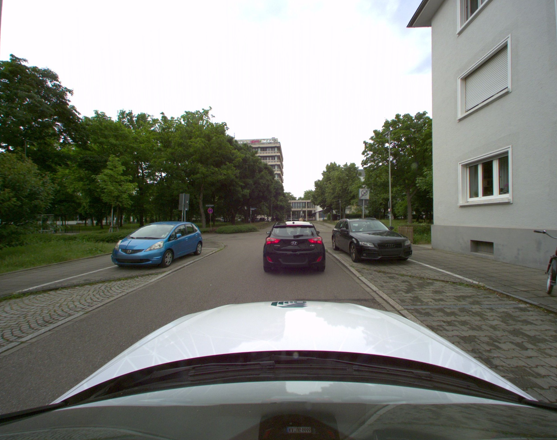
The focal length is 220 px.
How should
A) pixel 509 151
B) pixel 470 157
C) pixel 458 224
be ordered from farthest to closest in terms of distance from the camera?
pixel 458 224, pixel 470 157, pixel 509 151

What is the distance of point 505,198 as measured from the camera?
6.25 m

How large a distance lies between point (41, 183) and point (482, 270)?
564 inches

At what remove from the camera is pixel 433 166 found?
905cm

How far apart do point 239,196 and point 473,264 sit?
2488cm

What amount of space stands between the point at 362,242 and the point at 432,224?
4.70m

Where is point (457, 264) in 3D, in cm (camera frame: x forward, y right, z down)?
(609, 516, 126)

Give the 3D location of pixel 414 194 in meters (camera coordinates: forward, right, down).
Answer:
(29.78, 19.09, -3.56)

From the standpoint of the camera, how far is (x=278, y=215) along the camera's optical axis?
57.9 metres

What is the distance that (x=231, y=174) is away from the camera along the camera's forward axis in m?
25.1

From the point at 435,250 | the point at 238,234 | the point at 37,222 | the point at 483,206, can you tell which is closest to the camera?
the point at 483,206

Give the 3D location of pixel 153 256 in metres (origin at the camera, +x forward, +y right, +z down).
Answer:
(7.02, -3.98, 1.13)

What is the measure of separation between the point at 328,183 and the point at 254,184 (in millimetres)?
23827

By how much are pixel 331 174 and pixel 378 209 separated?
1461cm

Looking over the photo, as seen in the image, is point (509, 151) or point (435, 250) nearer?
point (509, 151)

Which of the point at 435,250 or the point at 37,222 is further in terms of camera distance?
the point at 37,222

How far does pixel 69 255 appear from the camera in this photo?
8.29 metres

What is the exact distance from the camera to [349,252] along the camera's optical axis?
25.1 feet

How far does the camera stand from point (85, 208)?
33.1 metres

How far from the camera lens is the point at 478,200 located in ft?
23.5

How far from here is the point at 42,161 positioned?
20.2 metres

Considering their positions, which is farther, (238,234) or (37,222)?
(238,234)

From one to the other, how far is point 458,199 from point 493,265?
117 inches
